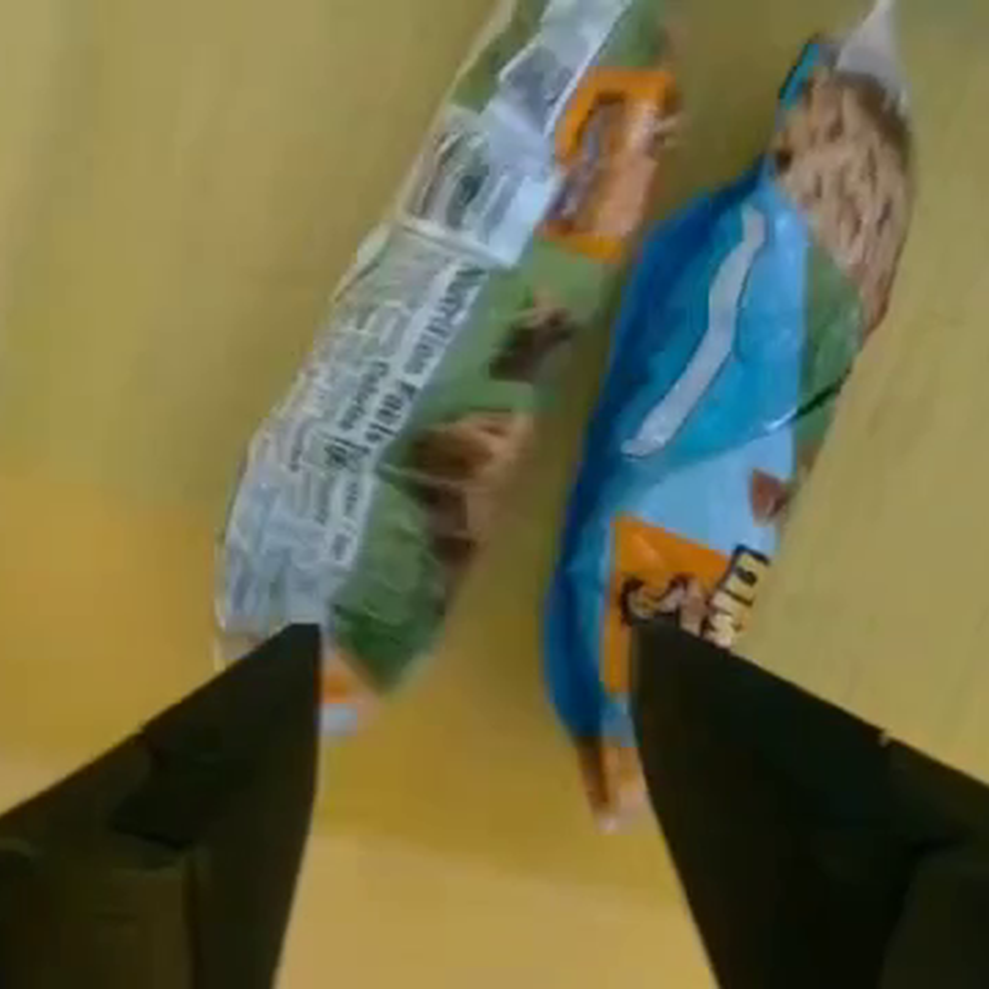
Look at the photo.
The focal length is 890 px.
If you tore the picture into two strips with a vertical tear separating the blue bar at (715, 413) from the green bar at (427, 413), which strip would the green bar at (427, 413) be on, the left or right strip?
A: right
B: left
B
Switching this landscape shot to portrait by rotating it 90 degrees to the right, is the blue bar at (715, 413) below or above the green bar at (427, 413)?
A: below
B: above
A
